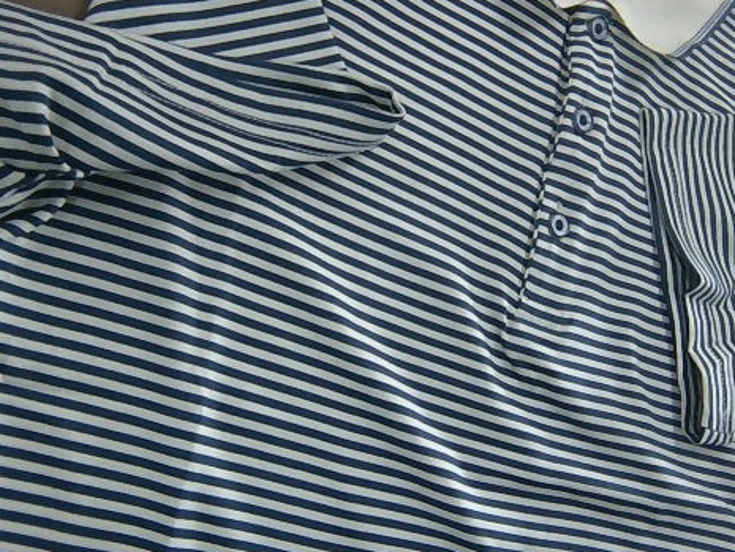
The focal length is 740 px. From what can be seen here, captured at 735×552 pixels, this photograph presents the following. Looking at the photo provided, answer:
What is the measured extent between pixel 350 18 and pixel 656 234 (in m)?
0.181

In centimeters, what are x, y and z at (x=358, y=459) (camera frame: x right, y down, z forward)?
(-0.4, 6.9, 27.8)

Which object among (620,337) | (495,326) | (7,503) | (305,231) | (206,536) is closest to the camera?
(7,503)

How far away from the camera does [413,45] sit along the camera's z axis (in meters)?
0.310

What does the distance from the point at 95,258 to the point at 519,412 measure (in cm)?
17.8

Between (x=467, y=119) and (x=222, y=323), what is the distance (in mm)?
139

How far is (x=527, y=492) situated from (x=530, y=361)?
0.055 meters

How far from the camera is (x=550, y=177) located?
328mm

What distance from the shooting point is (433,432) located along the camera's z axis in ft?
0.956

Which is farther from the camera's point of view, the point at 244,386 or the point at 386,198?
the point at 386,198

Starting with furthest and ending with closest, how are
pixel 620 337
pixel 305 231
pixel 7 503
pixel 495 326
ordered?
pixel 620 337
pixel 495 326
pixel 305 231
pixel 7 503

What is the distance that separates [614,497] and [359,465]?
12.8 cm

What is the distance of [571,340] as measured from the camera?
324 mm

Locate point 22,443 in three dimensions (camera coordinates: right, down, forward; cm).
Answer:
(-10.8, 5.3, 23.4)

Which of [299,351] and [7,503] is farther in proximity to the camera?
[299,351]

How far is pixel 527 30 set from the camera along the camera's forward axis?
0.337 meters

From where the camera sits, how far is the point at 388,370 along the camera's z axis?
285 mm

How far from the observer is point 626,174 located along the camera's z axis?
1.164 ft

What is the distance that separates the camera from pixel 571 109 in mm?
334

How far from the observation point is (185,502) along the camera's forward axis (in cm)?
25.2

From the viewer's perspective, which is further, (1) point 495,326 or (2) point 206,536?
(1) point 495,326

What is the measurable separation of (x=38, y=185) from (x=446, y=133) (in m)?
0.160

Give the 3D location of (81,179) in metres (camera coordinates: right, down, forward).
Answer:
(-0.098, -0.033, 0.254)
